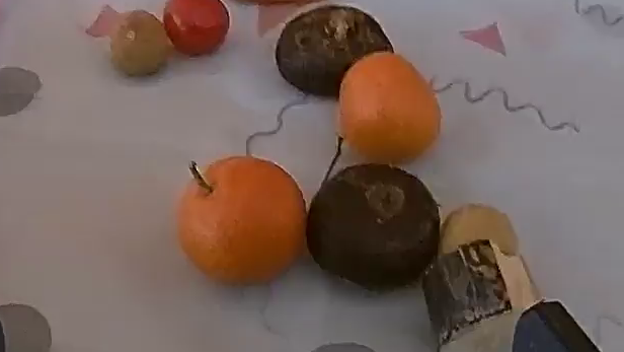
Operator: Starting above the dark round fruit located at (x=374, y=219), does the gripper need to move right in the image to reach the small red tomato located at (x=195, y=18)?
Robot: no
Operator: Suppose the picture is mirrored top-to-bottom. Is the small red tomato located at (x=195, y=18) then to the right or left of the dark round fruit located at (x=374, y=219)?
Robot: left
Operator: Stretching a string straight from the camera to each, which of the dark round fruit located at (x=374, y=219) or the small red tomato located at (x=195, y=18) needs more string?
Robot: the small red tomato
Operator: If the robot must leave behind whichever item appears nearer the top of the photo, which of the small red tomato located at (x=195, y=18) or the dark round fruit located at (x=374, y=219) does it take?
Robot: the dark round fruit
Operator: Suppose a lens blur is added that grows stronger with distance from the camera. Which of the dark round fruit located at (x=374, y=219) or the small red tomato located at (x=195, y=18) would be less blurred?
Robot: the dark round fruit
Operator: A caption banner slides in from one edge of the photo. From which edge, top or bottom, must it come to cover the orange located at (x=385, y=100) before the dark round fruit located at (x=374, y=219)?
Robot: top
